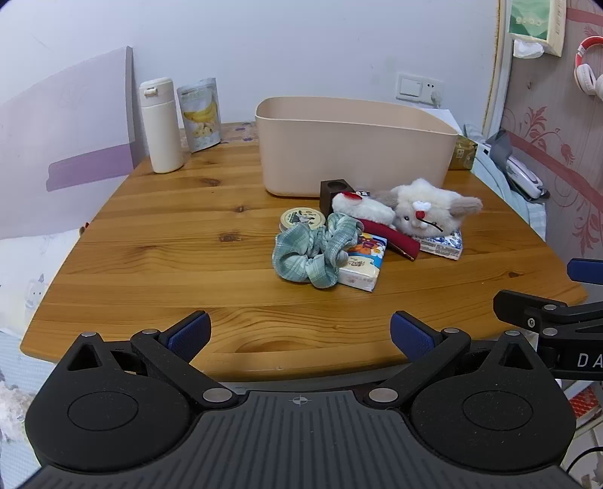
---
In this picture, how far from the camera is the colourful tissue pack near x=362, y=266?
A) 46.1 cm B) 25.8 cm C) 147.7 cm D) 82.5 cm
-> B)
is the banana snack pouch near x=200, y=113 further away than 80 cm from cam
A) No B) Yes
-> A)
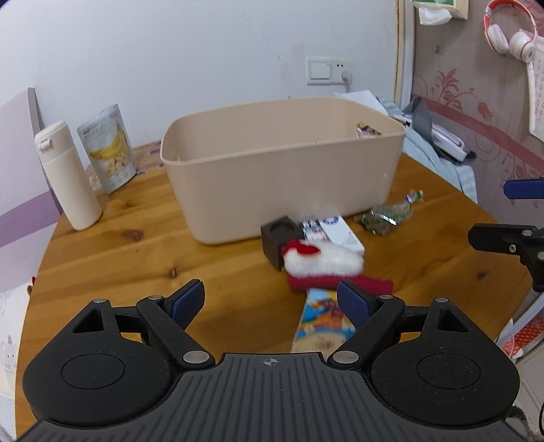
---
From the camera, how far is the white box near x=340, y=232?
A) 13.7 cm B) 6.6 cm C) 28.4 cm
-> C)
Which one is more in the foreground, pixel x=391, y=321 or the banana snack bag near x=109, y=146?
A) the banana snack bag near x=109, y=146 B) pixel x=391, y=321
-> B)
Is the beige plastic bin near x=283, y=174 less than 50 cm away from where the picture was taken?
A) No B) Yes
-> B)
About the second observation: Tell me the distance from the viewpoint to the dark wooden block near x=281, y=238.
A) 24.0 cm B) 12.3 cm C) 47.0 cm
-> A)
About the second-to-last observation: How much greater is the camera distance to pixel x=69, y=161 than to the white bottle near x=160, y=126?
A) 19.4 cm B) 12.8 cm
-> A)
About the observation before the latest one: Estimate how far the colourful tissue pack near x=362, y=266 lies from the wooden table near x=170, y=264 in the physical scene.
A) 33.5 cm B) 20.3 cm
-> B)
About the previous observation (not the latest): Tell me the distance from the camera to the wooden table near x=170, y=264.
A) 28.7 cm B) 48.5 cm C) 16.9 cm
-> A)
